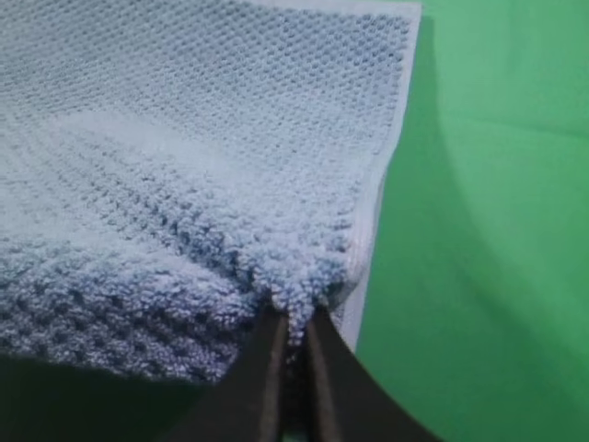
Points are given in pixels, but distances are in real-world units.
How distant is pixel (511, 231) from pixel (407, 392)? 126 mm
Tell me how far into the scene pixel (537, 232) sits, measured from the camera. 303 mm
Who's farther from the camera here, pixel (270, 316) or pixel (424, 322)? pixel (424, 322)
Work out how far pixel (571, 217) is from the camera's viewpoint. 304 mm
